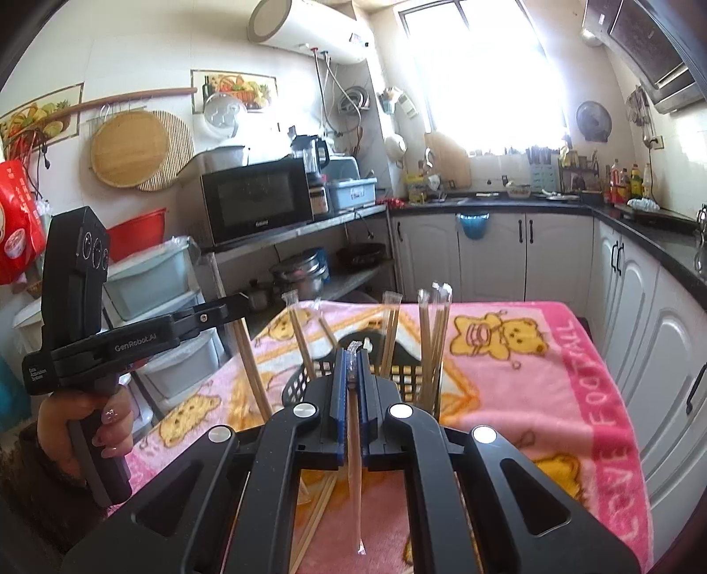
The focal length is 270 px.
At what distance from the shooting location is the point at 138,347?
10.6cm

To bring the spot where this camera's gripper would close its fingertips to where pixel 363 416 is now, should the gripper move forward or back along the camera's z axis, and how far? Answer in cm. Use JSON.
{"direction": "back", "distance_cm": 5.0}

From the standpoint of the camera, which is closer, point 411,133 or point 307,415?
point 307,415

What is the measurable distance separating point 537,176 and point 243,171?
1.80 meters

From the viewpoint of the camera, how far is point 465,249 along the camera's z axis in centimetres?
146.0

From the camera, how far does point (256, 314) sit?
120.4cm

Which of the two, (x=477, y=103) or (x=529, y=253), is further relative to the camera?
(x=477, y=103)

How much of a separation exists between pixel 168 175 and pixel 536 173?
2.16 metres

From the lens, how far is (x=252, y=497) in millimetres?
44

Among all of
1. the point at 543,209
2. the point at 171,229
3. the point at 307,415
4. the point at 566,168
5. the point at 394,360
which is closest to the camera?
the point at 307,415

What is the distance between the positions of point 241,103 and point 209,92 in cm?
20.2

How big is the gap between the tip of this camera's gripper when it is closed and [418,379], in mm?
203

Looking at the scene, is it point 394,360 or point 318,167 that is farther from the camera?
point 318,167

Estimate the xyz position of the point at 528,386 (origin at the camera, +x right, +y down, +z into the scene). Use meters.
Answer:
(0.285, 0.153, 0.348)

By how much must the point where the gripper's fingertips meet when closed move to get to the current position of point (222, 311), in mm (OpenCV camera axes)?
(-91, -21, 47)

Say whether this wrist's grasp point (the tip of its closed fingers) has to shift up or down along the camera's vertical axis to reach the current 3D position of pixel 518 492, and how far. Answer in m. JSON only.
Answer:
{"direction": "down", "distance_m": 0.017}

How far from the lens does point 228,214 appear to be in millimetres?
837

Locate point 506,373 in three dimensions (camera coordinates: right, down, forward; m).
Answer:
(0.265, 0.141, 0.391)

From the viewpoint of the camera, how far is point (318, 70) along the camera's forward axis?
1.36 m

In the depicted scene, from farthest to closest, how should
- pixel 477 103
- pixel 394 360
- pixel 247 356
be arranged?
1. pixel 477 103
2. pixel 394 360
3. pixel 247 356

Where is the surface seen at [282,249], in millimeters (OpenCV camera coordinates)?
(-385, -235, 1492)

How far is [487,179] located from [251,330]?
1829 millimetres

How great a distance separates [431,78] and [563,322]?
2.18 m

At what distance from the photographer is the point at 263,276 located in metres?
1.36

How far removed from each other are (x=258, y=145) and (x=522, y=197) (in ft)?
5.29

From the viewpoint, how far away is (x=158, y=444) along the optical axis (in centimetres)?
33.7

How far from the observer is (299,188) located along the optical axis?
0.95 m
